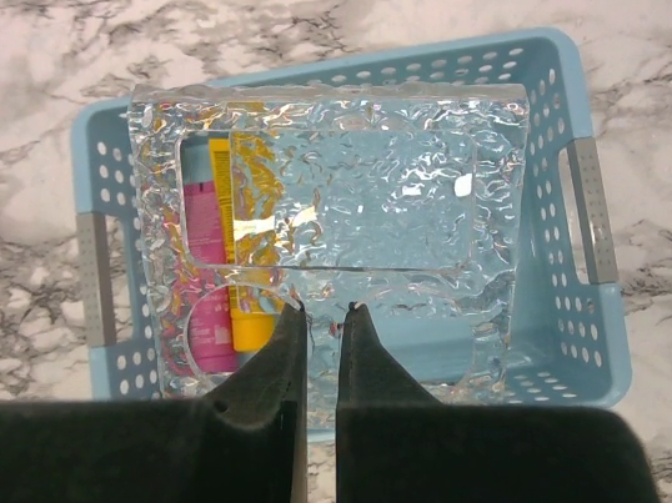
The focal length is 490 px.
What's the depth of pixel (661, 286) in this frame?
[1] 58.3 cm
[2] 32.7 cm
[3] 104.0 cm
2
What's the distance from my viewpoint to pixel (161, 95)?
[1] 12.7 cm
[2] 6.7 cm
1
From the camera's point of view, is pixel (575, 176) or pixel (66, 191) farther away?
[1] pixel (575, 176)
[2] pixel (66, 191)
2
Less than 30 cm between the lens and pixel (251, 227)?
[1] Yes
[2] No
1
